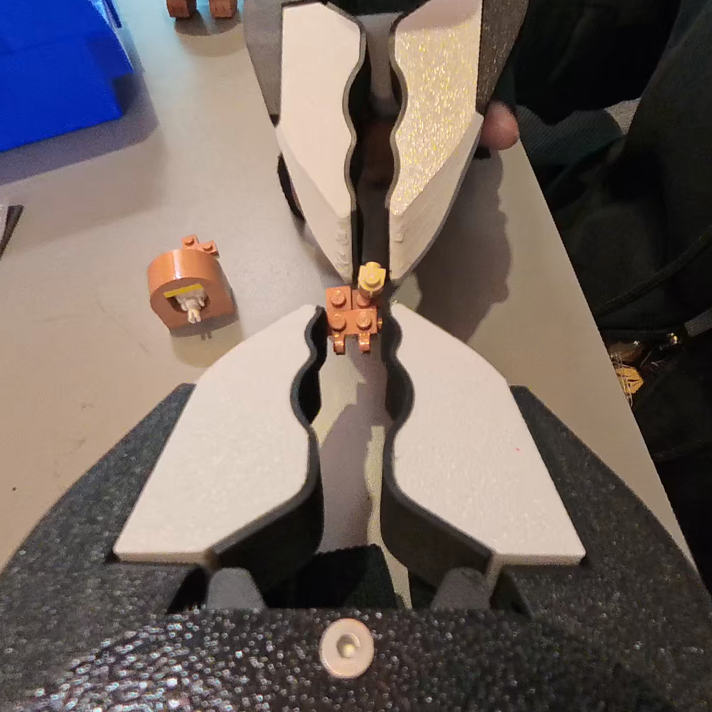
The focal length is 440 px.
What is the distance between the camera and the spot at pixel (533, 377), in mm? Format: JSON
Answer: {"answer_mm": 187}
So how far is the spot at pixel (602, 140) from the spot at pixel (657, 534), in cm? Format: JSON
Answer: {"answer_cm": 42.2}
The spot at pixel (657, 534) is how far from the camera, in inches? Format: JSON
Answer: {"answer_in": 2.6}
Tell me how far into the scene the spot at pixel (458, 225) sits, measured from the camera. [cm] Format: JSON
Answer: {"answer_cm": 22.9}
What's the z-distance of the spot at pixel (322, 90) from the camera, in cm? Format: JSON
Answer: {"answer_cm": 13.9}
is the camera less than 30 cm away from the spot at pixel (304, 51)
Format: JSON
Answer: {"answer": true}
